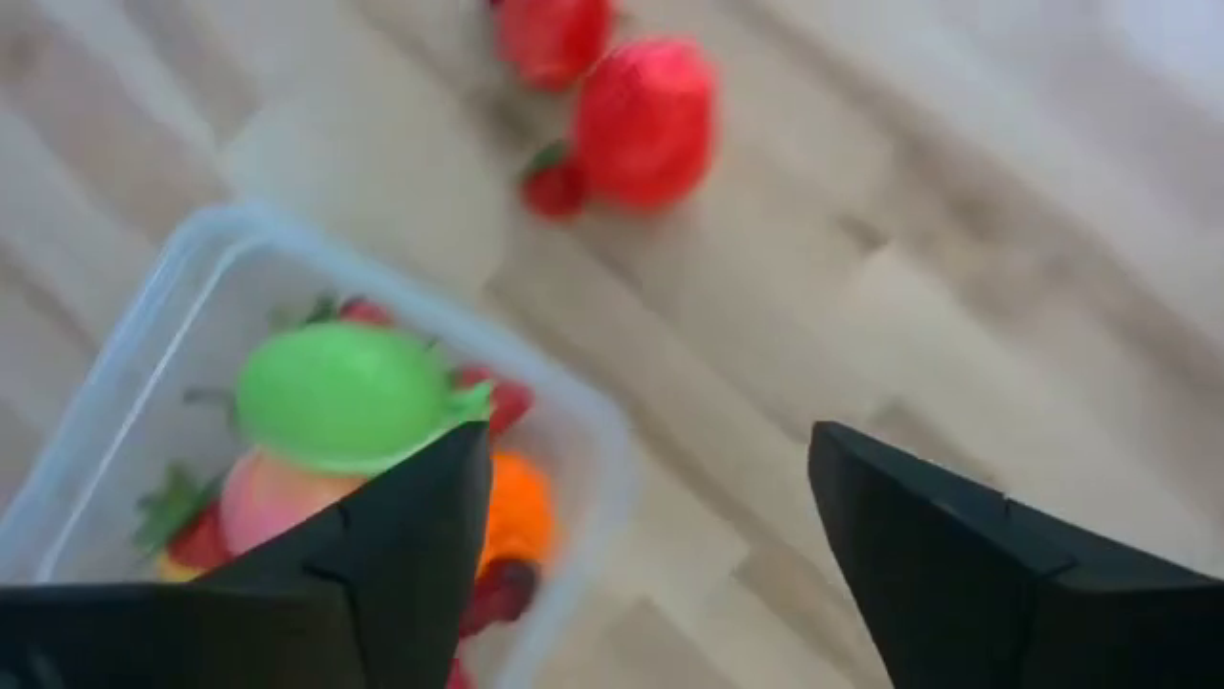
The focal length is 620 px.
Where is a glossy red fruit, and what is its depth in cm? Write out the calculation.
Pixel: (647, 98)
Edges: (644, 41), (644, 209)
Apparent size = 209 - 41 = 168 px
Physical size ≈ 5.8 cm
Distance from the camera = focal length × physical size / apparent size = 620 × 5.8 / 168 = 21.4 cm
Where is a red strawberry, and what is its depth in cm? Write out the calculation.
Pixel: (555, 180)
Edges: (536, 157), (570, 217)
Apparent size = √((570 - 536)² + (217 - 157)²) = 69 px
Physical size ≈ 2.8 cm
Distance from the camera = focal length × physical size / apparent size = 620 × 2.8 / 69 = 25.2 cm
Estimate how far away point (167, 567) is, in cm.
23.7
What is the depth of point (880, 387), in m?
0.26
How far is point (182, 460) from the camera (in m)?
0.26
